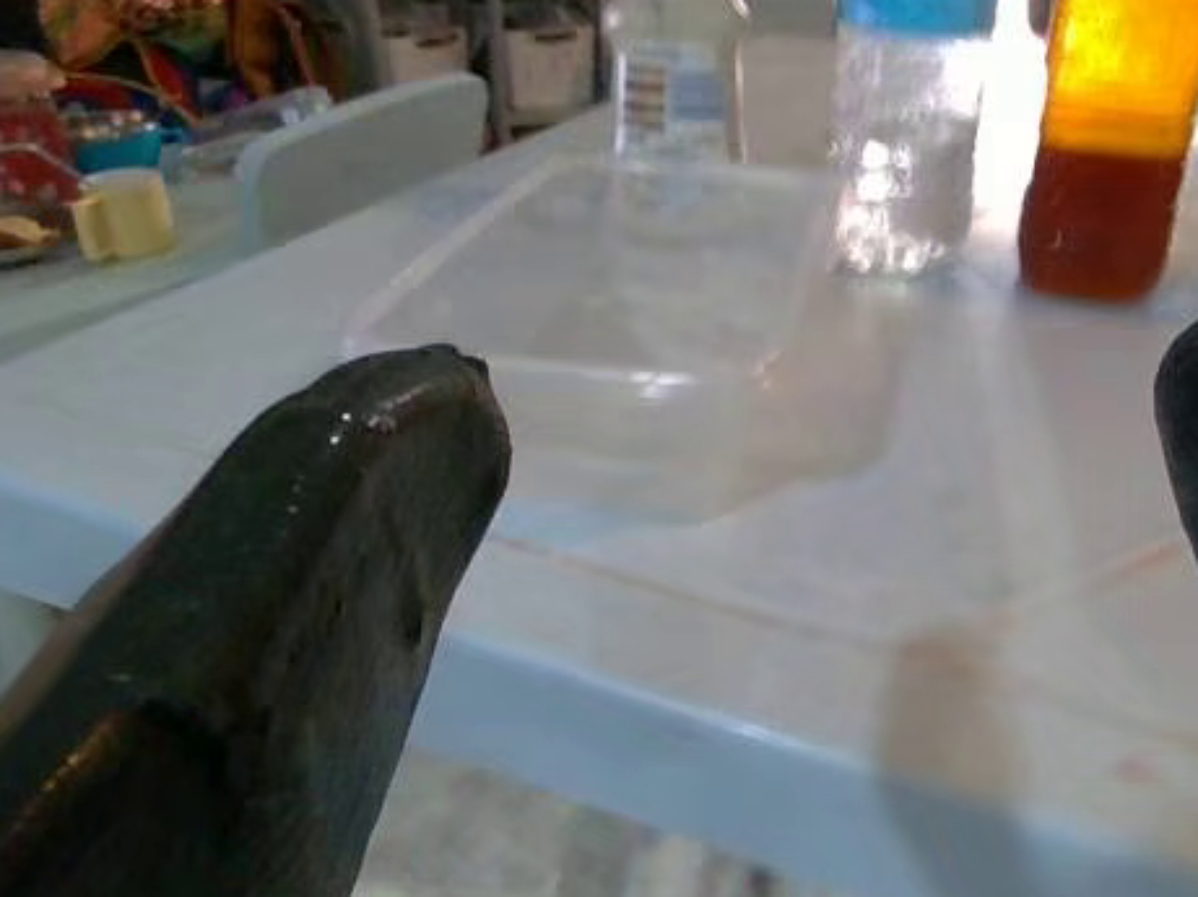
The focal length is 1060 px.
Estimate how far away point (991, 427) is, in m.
0.32
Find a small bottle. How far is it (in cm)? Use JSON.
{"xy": [676, 19], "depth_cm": 40.6}
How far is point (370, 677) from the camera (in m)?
0.07
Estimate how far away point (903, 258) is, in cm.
42.2
